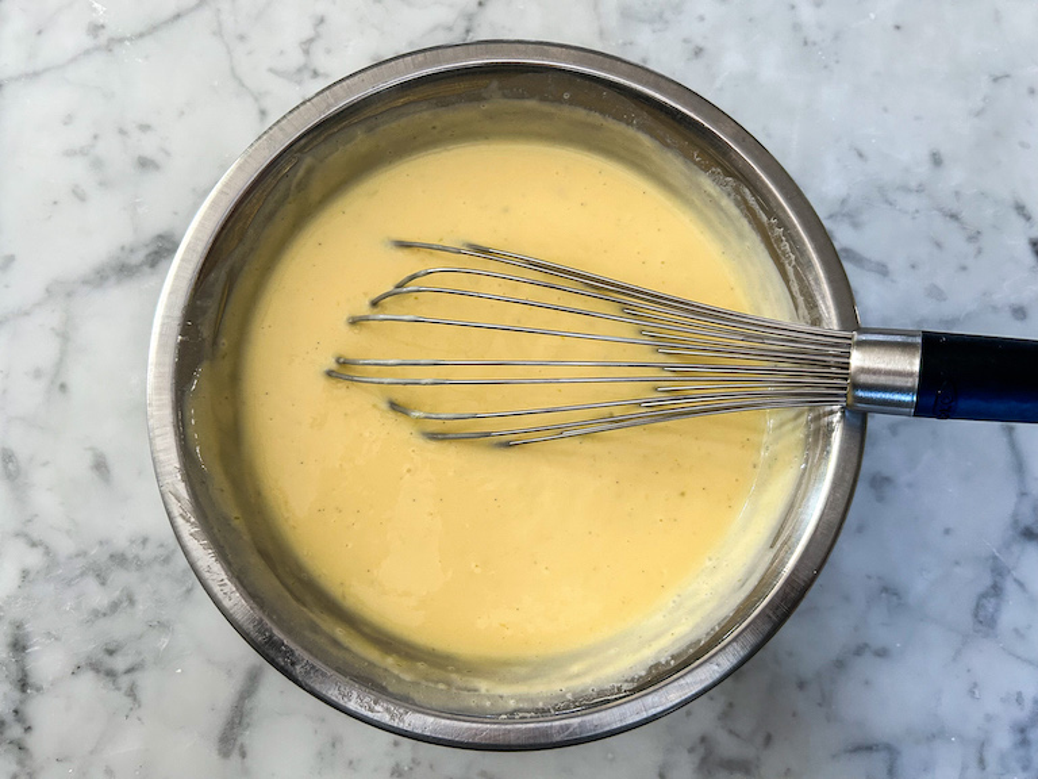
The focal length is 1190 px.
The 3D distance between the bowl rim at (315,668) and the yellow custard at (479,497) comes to 77 mm.
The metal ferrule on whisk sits 344 mm from the camera.
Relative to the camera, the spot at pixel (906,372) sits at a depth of 342 mm.
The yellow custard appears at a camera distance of 391 mm.
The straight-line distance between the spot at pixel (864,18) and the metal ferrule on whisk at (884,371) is 154 mm.
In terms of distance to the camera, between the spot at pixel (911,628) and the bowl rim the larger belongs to the spot at pixel (911,628).
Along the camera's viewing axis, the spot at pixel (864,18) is 428 mm out.
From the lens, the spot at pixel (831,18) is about 427 mm away.
